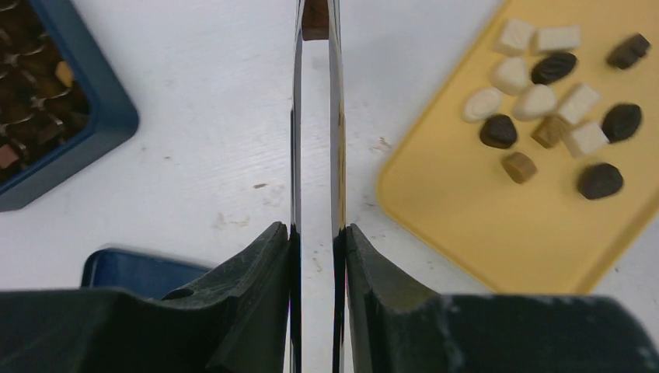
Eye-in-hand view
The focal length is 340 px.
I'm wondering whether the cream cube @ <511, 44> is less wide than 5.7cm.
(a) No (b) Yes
(b) Yes
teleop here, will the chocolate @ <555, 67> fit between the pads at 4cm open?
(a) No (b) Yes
(b) Yes
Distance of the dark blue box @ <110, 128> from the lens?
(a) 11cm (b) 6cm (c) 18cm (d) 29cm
(d) 29cm
